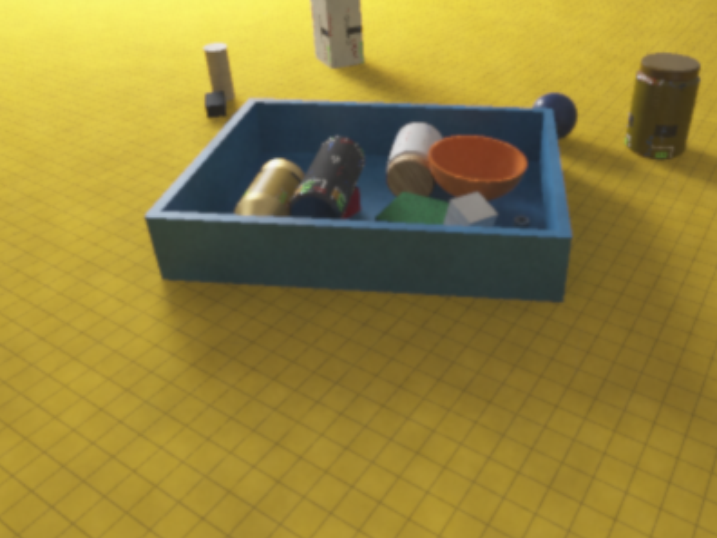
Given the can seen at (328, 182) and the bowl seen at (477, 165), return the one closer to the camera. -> The can
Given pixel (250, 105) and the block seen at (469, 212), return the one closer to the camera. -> The block seen at (469, 212)
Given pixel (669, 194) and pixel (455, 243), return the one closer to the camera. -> Pixel (455, 243)
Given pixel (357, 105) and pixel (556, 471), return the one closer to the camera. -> Pixel (556, 471)
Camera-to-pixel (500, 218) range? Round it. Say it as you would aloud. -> Seventy-three centimetres
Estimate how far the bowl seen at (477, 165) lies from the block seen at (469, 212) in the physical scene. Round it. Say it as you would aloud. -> Seventeen centimetres
